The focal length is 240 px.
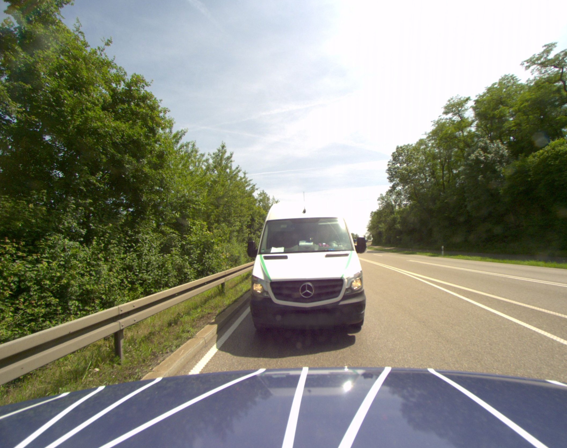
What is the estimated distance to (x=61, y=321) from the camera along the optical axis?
495cm

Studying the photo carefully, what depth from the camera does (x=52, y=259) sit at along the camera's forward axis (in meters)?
5.03

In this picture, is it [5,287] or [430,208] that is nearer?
[5,287]

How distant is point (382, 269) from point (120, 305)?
40.1ft

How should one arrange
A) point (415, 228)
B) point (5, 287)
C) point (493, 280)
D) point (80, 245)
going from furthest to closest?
1. point (415, 228)
2. point (493, 280)
3. point (80, 245)
4. point (5, 287)

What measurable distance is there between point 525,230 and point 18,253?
3398 cm

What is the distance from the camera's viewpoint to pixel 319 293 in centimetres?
343

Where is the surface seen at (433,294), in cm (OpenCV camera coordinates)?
(470, 219, 700)

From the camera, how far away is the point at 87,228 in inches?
242

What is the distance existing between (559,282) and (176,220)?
47.8 ft

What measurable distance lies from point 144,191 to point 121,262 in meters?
2.40

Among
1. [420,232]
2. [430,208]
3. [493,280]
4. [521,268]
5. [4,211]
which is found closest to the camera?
[4,211]

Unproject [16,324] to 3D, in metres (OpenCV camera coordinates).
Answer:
(-4.28, 1.65, 4.26)

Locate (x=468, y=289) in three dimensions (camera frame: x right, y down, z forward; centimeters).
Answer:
(609, 214, 727)

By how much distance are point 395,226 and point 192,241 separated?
60.1 meters

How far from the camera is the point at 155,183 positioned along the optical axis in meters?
8.49

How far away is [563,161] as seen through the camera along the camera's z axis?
1588cm

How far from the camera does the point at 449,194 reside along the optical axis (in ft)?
110

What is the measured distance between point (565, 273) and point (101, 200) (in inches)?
688

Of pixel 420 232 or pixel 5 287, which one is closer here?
pixel 5 287

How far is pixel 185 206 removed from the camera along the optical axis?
11.4m

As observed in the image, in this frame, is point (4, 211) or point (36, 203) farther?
point (36, 203)

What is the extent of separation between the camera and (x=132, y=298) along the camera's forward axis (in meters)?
6.92
